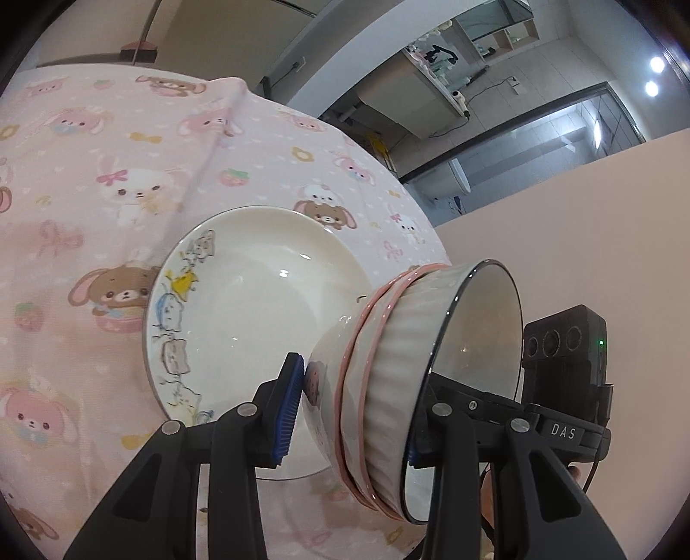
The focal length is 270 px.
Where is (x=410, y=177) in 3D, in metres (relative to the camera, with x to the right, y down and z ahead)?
(0.563, -0.975, 2.092)

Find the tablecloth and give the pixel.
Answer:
(86, 216)

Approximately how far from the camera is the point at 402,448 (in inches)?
2.46

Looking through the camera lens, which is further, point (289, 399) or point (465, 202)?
point (465, 202)

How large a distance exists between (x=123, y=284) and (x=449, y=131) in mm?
2201

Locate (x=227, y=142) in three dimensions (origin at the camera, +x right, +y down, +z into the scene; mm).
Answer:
(-128, -161, 235)

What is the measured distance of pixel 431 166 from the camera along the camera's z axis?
1945 mm

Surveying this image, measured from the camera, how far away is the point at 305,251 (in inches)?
8.90

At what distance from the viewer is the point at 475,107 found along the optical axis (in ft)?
4.873

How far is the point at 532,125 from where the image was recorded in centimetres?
208.3

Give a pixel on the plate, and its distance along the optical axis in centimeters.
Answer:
(242, 302), 19.2 centimeters

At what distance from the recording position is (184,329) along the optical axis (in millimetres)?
146

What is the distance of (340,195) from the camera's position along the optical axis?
0.339 m

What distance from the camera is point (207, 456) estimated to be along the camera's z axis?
6.0 cm

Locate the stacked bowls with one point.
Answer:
(388, 379)

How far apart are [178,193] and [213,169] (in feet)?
0.178

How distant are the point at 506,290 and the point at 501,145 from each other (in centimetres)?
342.3

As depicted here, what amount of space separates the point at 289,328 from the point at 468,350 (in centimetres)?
14.3

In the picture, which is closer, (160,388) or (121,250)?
(160,388)

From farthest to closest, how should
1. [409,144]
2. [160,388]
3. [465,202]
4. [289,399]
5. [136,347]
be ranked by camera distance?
[465,202] > [409,144] > [136,347] > [160,388] > [289,399]
